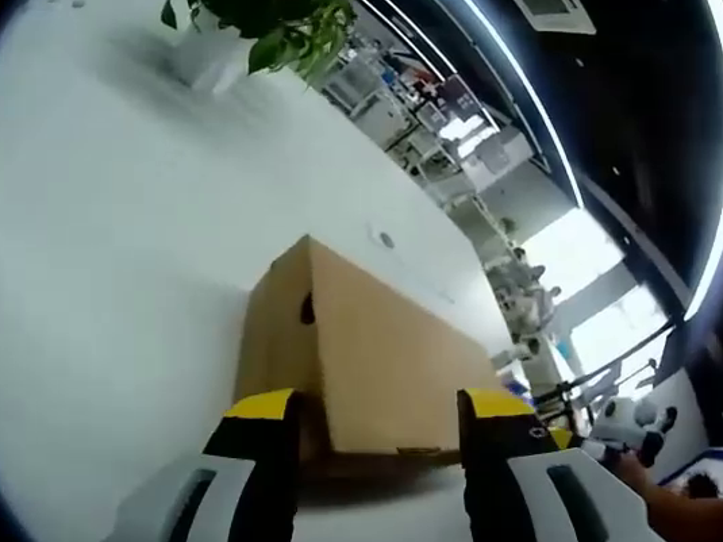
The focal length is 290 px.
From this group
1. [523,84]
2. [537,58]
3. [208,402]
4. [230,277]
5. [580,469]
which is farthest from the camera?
[523,84]

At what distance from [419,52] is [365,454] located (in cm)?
683.9

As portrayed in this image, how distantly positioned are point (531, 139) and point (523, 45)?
10.467ft

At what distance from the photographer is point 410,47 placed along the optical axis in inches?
186.99

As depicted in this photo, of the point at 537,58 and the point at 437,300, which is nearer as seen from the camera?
the point at 437,300

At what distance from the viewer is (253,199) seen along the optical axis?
13.07 inches

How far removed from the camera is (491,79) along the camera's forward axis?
4.356 meters

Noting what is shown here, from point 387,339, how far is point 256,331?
100mm

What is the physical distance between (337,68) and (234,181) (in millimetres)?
2935

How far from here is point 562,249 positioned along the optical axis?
176.65 inches

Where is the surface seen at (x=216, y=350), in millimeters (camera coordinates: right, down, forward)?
(-117, 64, 202)

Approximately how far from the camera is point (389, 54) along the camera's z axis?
488.1 cm

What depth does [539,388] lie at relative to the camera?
1.877 meters

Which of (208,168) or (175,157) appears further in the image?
(208,168)

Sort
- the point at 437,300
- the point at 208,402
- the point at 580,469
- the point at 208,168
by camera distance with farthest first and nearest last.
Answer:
the point at 437,300 > the point at 208,168 > the point at 208,402 > the point at 580,469

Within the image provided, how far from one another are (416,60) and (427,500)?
269.74 inches

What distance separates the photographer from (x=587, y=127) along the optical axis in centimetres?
262.5

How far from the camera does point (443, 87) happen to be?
8.816ft

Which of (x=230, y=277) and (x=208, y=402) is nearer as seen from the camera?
(x=208, y=402)

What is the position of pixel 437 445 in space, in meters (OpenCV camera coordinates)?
(0.042, 0.101, 0.138)

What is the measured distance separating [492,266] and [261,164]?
4624mm

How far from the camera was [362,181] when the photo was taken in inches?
25.78

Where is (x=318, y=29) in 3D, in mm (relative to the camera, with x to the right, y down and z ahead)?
(-81, -400, 344)
